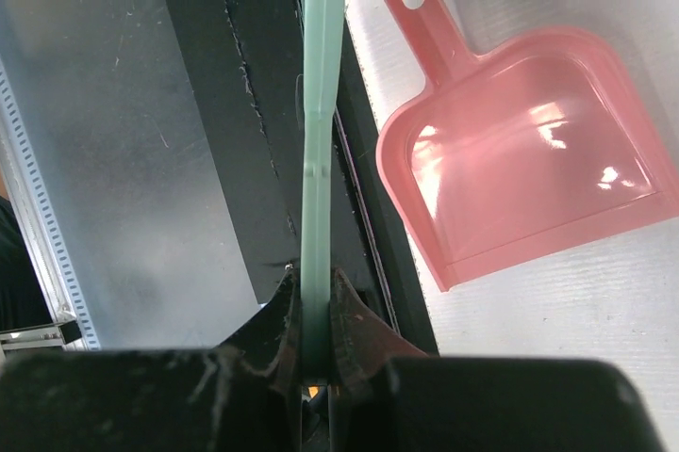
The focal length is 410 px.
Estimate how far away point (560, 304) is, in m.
0.258
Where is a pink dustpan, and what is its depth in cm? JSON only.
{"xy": [526, 169], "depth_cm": 25.1}
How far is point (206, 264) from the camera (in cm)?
42.3
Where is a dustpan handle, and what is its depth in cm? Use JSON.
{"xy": [445, 58], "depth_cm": 23.3}
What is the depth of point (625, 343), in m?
0.244
